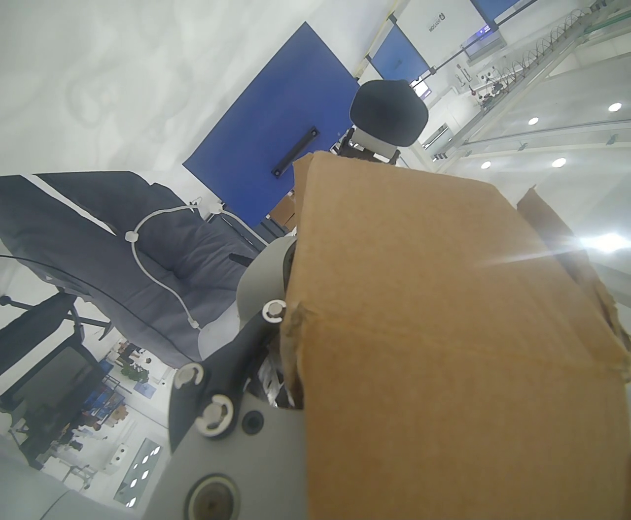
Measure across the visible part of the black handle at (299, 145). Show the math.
True size ≈ 13.8 cm
Edges: (273, 175), (316, 128)
Size in the image = sqrt((316 - 273)^2 + (175 - 128)^2) = 64 px
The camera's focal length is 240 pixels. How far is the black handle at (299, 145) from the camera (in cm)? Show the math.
Distance = focal length * true size / size in the image = 240 * 13.8 / 64 = 51.8 cm
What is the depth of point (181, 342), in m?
0.607
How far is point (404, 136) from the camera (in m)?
0.185
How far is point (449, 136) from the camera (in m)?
5.691
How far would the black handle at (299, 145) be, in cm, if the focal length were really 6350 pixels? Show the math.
Distance = focal length * true size / size in the image = 6350 * 13.8 / 64 = 1369.2 cm
